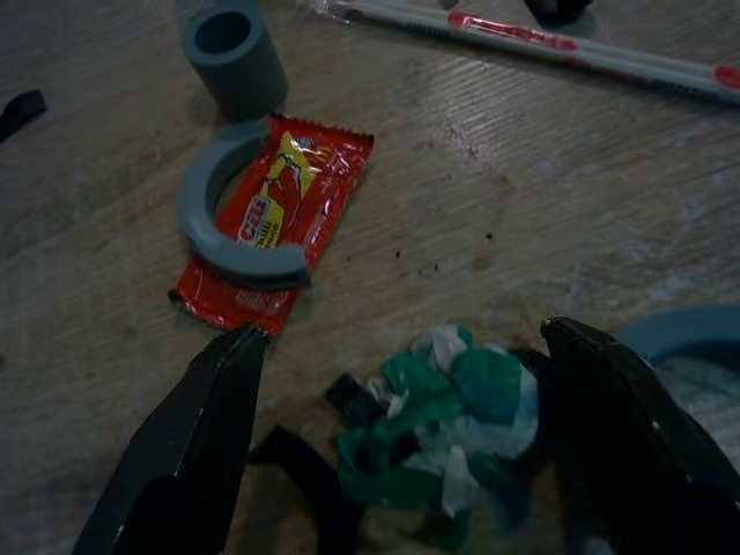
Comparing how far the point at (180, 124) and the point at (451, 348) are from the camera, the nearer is the point at (451, 348).
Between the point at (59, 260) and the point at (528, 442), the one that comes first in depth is the point at (528, 442).
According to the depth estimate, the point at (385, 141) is 6.1 in from the camera.
